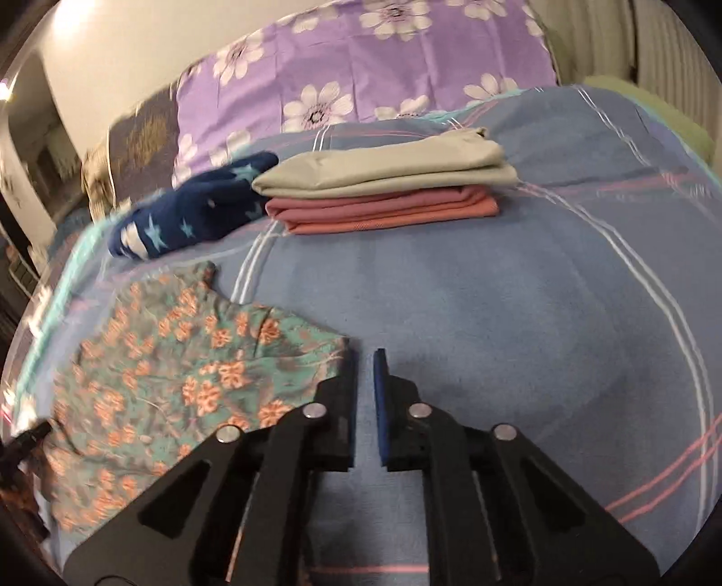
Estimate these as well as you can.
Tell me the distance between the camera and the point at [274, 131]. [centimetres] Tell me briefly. About 81 cm from the camera.
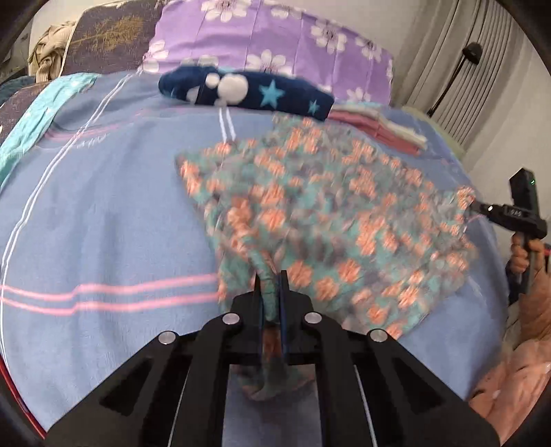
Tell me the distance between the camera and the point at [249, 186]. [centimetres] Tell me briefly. About 20 cm from the camera.
